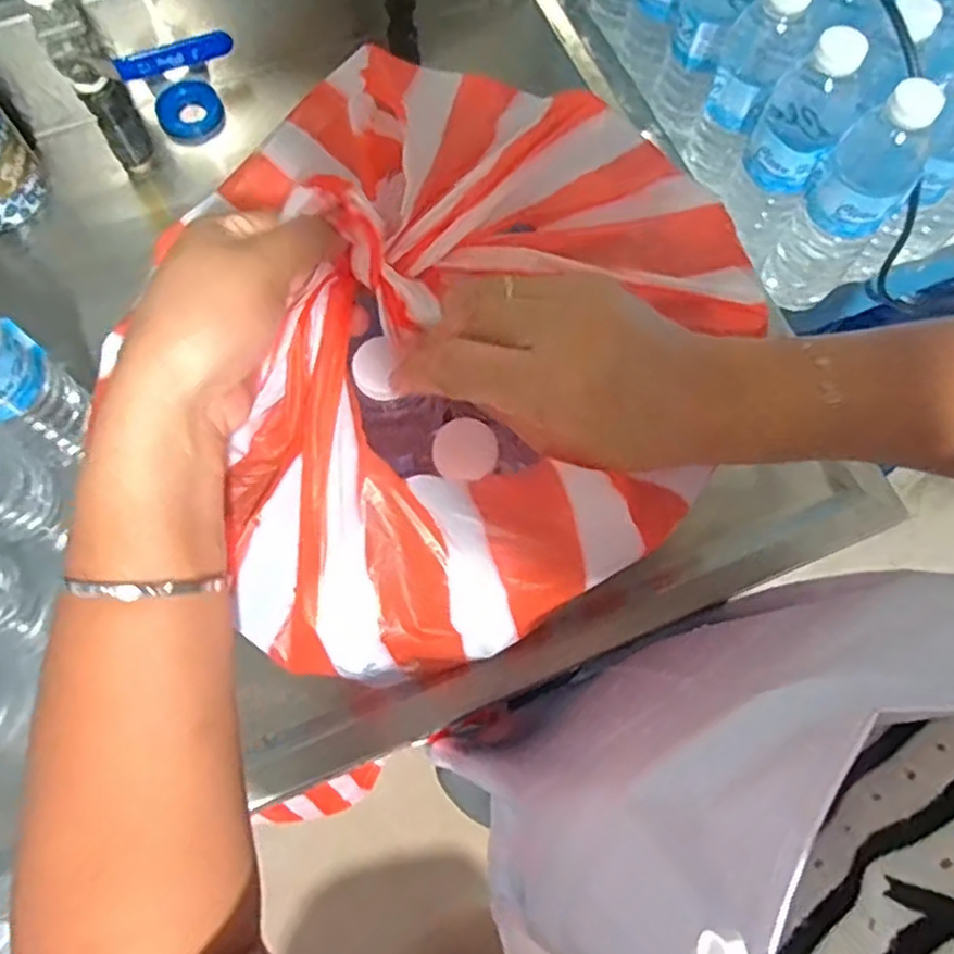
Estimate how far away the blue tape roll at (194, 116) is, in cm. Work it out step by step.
Opposite edges: (155, 112), (225, 112)
Physical size ≈ 6.3 cm
Size in the image = 225 − 155 = 70 px
Focal length ≈ 740 px
Depth = focal length × physical size ÷ size in the image = 740 × 6.3 ÷ 70 = 66.6 cm
